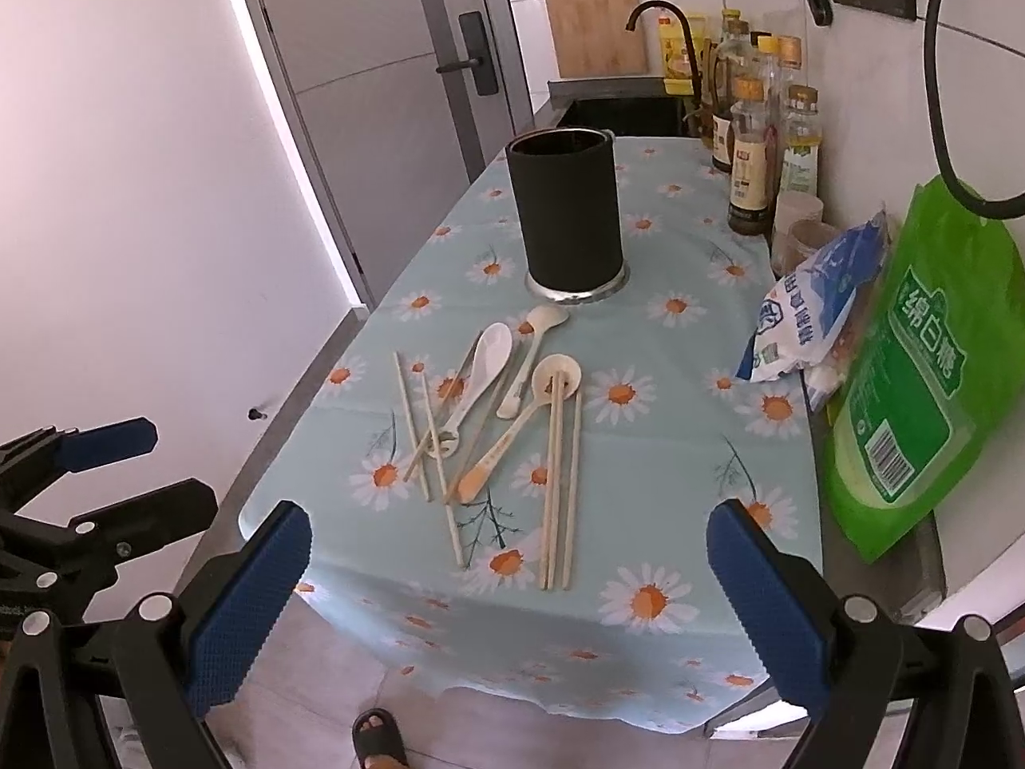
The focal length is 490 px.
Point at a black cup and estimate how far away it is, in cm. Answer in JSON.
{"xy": [560, 171], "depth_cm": 42.5}
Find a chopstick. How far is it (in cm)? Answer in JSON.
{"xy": [397, 354], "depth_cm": 51.2}
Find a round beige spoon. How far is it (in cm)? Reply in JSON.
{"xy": [543, 319], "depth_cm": 49.0}
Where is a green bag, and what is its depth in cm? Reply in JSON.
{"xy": [893, 448], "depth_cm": 22.2}
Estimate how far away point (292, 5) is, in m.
1.222
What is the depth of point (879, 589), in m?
0.232
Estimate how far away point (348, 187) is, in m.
1.752
